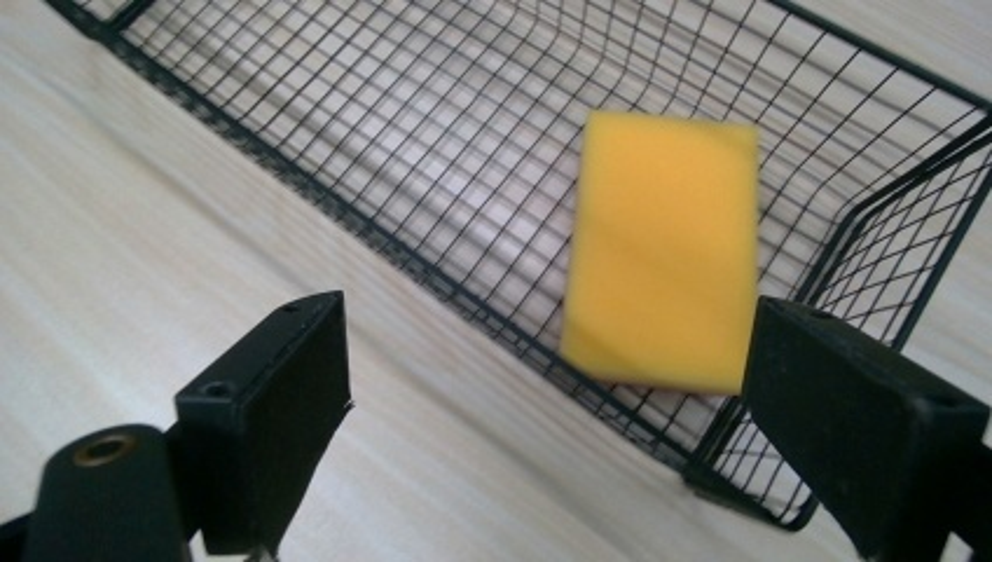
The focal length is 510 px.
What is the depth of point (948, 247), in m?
0.143
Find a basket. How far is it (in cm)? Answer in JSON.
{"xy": [408, 106], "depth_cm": 25.1}
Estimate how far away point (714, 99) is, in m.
0.236
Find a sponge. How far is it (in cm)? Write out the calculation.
Pixel: (663, 265)
Edges: (571, 241), (755, 262)
Size in the image = √((755 − 571)² + (262 − 241)²) = 185 px
Actual size ≈ 6.8 cm
Depth = focal length × actual size ÷ size in the image = 510 × 6.8 ÷ 185 = 18.7 cm
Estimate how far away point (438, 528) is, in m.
0.199
